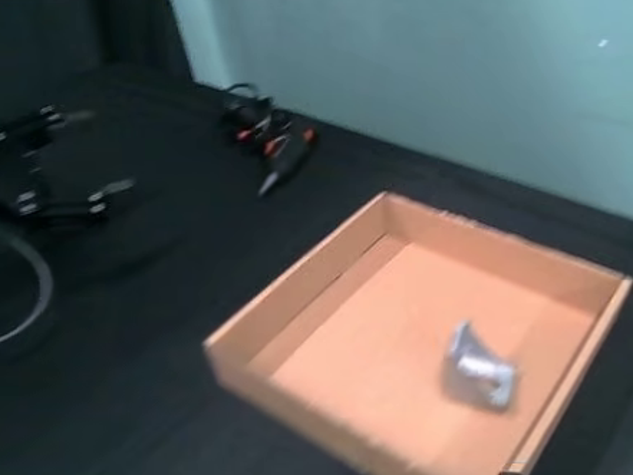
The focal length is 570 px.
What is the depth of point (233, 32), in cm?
107.5
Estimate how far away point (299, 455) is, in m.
0.340
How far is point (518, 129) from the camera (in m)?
0.807
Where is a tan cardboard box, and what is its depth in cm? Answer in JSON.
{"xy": [310, 310], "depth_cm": 42.7}
